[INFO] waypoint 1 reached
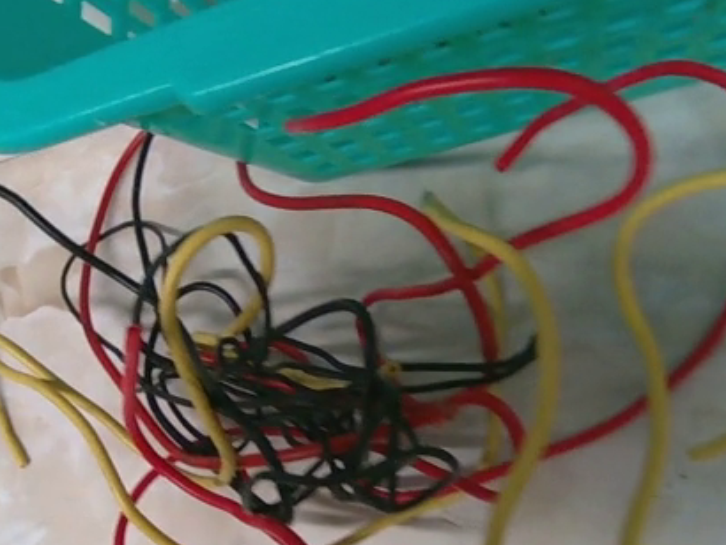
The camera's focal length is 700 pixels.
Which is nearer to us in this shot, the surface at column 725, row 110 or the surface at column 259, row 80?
surface at column 259, row 80
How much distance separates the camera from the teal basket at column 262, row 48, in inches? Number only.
3.9
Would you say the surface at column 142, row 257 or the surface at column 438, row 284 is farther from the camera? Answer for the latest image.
surface at column 142, row 257
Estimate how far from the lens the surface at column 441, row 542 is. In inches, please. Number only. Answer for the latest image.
6.7
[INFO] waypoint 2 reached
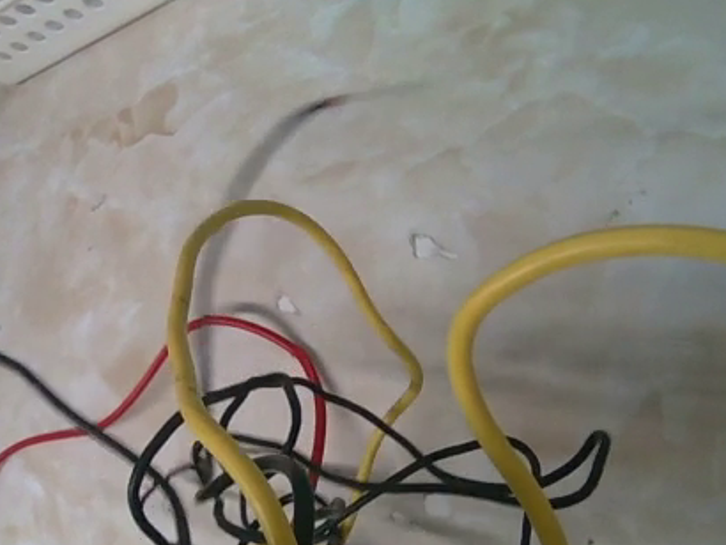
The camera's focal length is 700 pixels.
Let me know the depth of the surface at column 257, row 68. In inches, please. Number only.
10.6
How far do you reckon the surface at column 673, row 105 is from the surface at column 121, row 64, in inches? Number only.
9.7
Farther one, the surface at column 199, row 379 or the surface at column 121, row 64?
surface at column 121, row 64
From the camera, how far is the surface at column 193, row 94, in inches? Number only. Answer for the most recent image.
11.4
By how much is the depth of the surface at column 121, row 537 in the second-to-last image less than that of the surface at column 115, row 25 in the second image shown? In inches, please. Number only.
5.2
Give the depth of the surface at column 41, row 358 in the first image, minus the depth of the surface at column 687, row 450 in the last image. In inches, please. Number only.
3.0
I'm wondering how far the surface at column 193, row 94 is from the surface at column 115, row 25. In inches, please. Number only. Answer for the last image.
3.0
